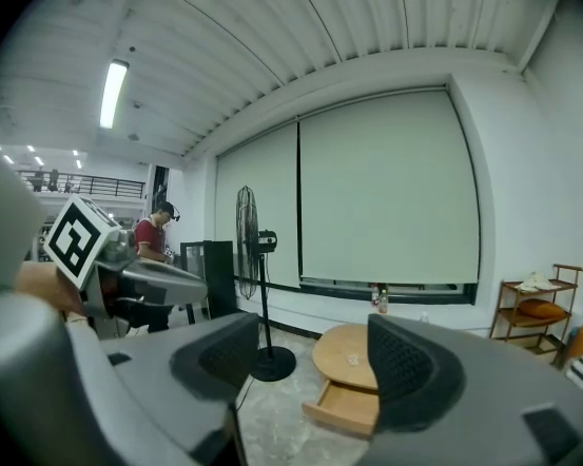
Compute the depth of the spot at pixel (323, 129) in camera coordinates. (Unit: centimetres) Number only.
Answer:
166.2
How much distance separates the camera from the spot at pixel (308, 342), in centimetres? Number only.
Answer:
144.3
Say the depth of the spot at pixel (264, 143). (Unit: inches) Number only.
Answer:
85.0
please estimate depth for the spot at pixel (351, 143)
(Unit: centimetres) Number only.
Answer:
148.6
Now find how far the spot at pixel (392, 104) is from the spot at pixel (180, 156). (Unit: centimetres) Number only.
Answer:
414.5
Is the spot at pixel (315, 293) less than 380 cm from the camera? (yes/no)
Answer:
yes
